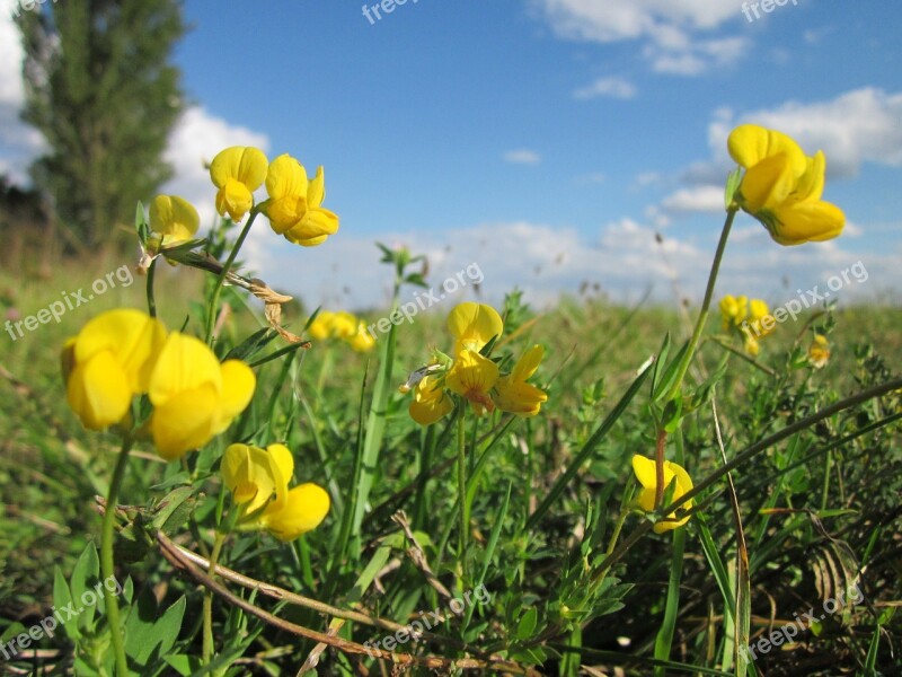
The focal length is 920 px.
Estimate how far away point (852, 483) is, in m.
0.226
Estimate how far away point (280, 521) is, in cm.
15.8
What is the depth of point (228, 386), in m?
0.136
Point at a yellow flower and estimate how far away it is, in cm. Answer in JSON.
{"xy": [194, 395], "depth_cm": 13.1}
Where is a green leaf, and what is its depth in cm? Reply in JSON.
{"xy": [587, 449], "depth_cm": 19.7}
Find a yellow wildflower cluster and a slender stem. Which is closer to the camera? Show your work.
Yellow wildflower cluster: pixel (152, 375), depth ≈ 13.0 cm
Slender stem: pixel (705, 305), depth ≈ 15.0 cm
Depths: 13.0 < 15.0
Answer: yellow wildflower cluster
